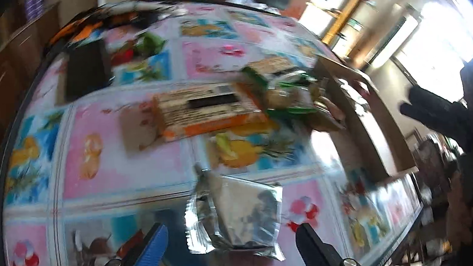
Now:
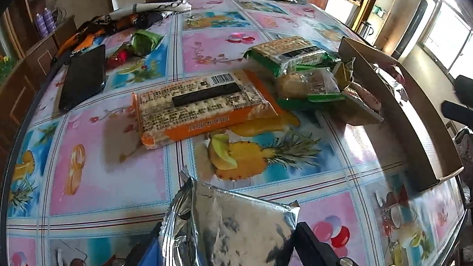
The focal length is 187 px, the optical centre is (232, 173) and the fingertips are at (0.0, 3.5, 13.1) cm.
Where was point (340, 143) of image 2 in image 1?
[309, 144]
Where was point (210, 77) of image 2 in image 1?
[215, 87]
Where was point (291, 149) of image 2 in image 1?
[274, 147]
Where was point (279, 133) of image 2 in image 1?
[265, 134]
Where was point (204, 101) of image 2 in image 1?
[213, 107]
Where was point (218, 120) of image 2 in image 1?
[223, 122]
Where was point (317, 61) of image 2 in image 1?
[296, 80]
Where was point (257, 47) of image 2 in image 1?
[250, 65]
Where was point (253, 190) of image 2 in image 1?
[249, 175]
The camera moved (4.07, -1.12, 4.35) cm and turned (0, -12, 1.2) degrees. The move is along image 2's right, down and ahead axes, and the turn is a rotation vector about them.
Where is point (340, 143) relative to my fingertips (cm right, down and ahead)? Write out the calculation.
In image 1: (309, 144)
Lens distortion: too large to triangulate
Depth by eye: about 16.6 cm
Right of the camera: about 11.0 cm
Down from the camera: about -3.1 cm
Offset = (right, down, depth) - fingertips = (11.0, -3.1, 16.6) - (0.0, 3.5, 13.1) = (11.0, -6.6, 3.5) cm
Is that point where the fingertips would close? no
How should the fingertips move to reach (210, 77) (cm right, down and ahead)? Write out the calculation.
In image 1: (215, 87)
Lens distortion: significant, but it mostly cancels in the depth
Corrected for the turn = (215, 87) rotated by (0, 12, -1.2) degrees = (253, 87)
Parallax in x = 253 - 210 = 43 px
Pixels from centre = 253 - 232 = 21 px
Depth = (focal length * move right - pixels from centre * move ahead) / parallax = (187 * 4.07 - 21 * 4.35) / 43 = (761.09 - 91.35) / 43 = 669.74 / 43 = 15.6 cm
Right of the camera: about -2.0 cm
Down from the camera: about -8.8 cm
Offset = (right, down, depth) - fingertips = (-2.0, -8.8, 15.6) - (0.0, 3.5, 13.1) = (-2.0, -12.3, 2.5) cm
Is that point where the fingertips would close? no
